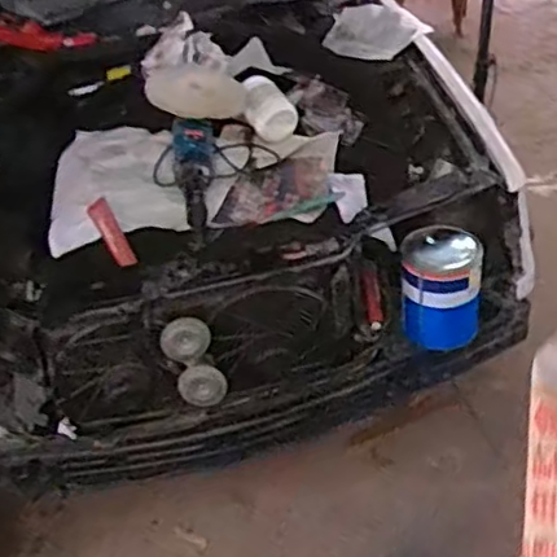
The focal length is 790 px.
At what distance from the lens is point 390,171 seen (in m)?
1.875

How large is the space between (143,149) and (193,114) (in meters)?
0.168

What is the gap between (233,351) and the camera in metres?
1.594

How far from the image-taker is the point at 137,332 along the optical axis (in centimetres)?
154.4

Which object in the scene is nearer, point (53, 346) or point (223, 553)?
point (53, 346)

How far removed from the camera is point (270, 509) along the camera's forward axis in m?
1.991

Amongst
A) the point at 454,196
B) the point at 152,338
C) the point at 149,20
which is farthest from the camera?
the point at 149,20

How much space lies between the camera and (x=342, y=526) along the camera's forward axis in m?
1.891

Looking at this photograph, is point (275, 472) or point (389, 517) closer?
point (389, 517)

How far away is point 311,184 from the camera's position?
5.921 feet

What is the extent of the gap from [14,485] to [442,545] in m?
0.934

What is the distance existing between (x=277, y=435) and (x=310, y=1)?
141.3 centimetres

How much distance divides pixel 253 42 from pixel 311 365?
106.5cm

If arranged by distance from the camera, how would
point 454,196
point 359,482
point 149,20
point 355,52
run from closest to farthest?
point 454,196
point 359,482
point 355,52
point 149,20

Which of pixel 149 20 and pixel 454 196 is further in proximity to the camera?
pixel 149 20

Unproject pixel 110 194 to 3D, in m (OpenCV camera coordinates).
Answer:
(-0.351, -0.175, 1.638)

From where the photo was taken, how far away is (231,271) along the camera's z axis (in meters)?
1.548

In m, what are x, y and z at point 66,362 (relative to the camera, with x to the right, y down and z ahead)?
(-0.426, 0.167, 1.593)

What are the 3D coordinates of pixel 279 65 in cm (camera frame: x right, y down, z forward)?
(0.2, -61.6, 223.9)

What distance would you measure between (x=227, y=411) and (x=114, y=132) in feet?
2.551

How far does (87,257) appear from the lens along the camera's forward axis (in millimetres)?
1572

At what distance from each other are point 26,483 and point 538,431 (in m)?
1.422

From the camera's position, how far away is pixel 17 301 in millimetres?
1555
